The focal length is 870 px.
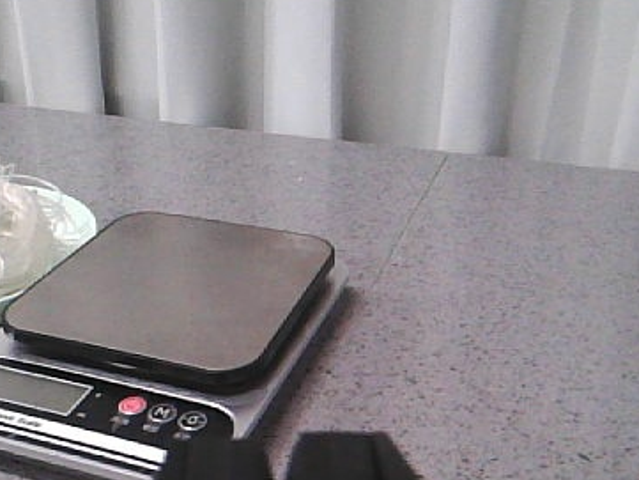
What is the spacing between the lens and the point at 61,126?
0.79m

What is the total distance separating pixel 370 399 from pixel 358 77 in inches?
15.99

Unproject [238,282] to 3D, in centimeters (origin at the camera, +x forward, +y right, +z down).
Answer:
(45.0, -4.2, 2.2)

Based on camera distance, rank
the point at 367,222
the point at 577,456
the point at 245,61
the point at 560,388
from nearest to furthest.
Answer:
the point at 577,456 < the point at 560,388 < the point at 367,222 < the point at 245,61

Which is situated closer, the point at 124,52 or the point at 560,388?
the point at 560,388

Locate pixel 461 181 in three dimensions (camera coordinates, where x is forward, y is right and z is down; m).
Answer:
(0.681, 0.108, -0.045)

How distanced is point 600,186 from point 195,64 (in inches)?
14.28

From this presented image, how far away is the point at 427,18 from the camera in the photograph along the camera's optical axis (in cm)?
72.9

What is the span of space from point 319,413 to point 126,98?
1.761 feet

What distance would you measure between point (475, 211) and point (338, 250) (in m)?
0.12

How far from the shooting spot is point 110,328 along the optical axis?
0.41 meters

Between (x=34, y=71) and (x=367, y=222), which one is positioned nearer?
(x=367, y=222)

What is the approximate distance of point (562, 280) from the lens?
53.7 cm

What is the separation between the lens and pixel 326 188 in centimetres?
66.3

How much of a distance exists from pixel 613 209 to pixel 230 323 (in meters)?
0.33

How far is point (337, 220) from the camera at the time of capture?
0.61 metres

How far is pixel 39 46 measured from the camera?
0.82 meters

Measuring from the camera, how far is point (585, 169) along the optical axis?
0.70 metres

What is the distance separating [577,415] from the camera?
1.366 ft

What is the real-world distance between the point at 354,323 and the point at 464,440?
0.11 m

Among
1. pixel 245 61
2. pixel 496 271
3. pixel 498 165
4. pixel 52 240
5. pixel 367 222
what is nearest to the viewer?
pixel 52 240

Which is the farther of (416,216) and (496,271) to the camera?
(416,216)

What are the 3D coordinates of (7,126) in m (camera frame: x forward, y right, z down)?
(0.791, -0.287, -0.104)
